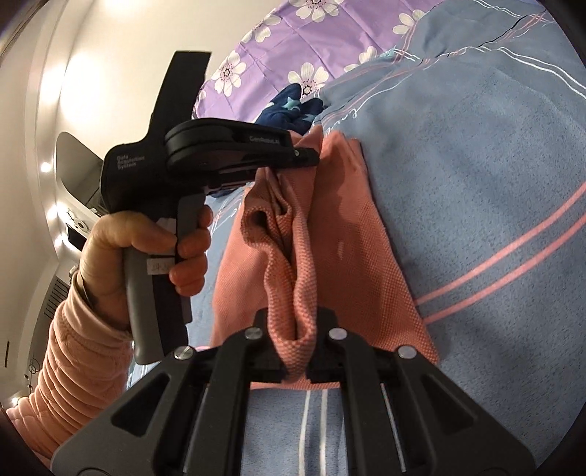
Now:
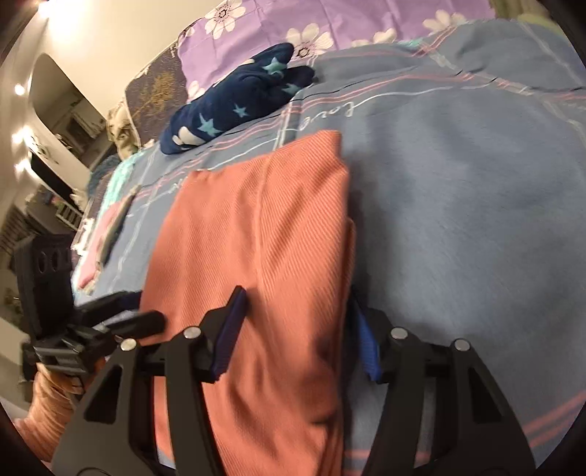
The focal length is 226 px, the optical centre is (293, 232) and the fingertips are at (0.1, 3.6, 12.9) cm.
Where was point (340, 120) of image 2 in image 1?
[350, 121]
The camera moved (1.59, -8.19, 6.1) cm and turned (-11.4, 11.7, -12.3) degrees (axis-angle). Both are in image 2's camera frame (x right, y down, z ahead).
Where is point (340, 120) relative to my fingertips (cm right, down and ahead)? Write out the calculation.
Match in image 1: (350, 121)
Lens distortion: too large to triangulate
Depth by eye ≈ 19.4 cm
Right of the camera ≈ 4.6 cm
Down from the camera ≈ -10.7 cm
Offset = (right, down, depth) − fingertips = (4.6, -10.7, 19.4) − (0.1, 3.6, 12.9) = (4.5, -14.3, 6.5) cm
Would the fingertips close on that exact spot? no
